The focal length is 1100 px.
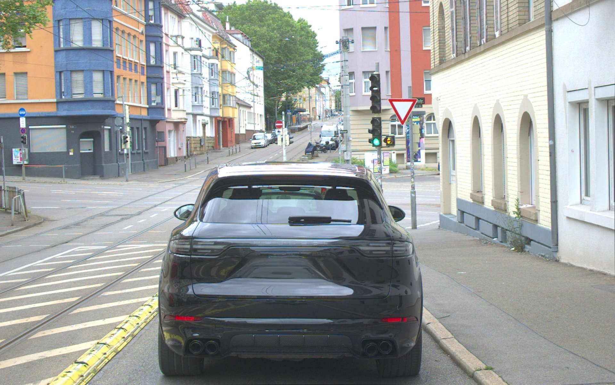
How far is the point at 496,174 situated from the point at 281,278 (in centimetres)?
1667

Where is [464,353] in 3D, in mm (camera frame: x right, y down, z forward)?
(1364, 1395, 9383)

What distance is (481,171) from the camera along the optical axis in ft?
84.4

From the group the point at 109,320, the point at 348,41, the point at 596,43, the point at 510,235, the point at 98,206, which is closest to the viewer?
the point at 109,320

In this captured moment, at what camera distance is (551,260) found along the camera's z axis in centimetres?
1802

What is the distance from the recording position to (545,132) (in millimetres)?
18742

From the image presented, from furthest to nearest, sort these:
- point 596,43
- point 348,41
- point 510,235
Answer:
point 348,41 > point 510,235 > point 596,43

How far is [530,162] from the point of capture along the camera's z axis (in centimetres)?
2023

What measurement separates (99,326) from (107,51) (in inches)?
2428

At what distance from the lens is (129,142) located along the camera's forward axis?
7923 cm

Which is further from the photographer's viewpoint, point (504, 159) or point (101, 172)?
point (101, 172)

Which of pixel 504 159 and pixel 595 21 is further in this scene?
pixel 504 159

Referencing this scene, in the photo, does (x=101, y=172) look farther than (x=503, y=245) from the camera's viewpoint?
Yes

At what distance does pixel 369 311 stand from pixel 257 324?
0.76m

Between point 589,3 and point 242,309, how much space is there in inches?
391

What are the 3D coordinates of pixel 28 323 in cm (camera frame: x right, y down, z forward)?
(-302, 146, 1194)

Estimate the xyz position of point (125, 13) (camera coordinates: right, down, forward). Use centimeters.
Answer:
(-1275, -1229, 7760)

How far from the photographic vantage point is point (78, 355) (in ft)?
31.6

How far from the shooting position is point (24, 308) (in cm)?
1337

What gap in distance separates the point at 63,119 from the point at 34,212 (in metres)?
28.8

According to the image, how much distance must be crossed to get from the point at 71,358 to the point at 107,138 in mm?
65070

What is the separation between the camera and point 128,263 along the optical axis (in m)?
20.3

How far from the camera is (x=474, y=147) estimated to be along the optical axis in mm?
26734
